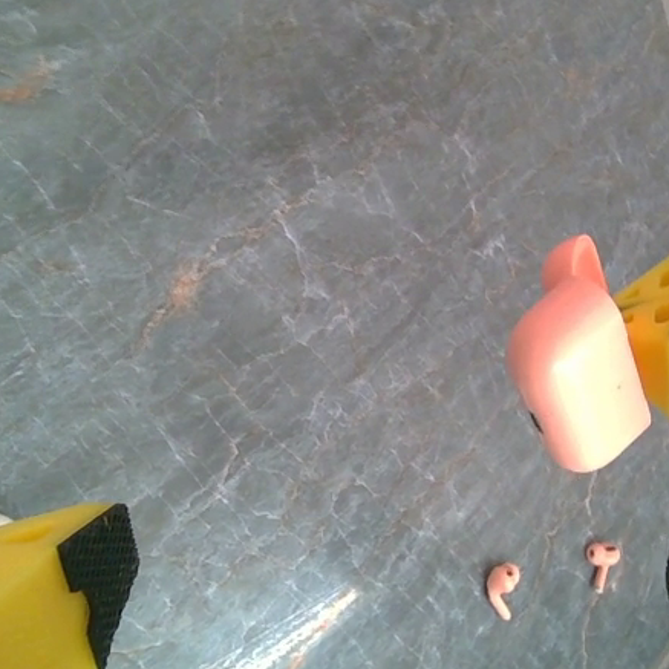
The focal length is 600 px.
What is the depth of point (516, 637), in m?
0.360
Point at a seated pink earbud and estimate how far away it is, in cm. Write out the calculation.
Position in the image: (504, 576)
Edges: (496, 609), (506, 563)
Span in pixels = sqrt((506 - 496)^2 + (609 - 563)^2) = 47 px
Actual span: about 2.7 cm
Distance = focal length * actual span / span in pixels = 600 * 2.7 / 47 = 34.5 cm
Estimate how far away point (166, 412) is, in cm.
25.4
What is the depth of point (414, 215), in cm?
35.6
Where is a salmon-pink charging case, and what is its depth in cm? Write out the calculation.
Position in the image: (570, 358)
Edges: (512, 380), (626, 338)
Span in pixels = sqrt((626 - 512)^2 + (380 - 338)^2) = 121 px
Actual span: about 3.3 cm
Distance = focal length * actual span / span in pixels = 600 * 3.3 / 121 = 16.4 cm
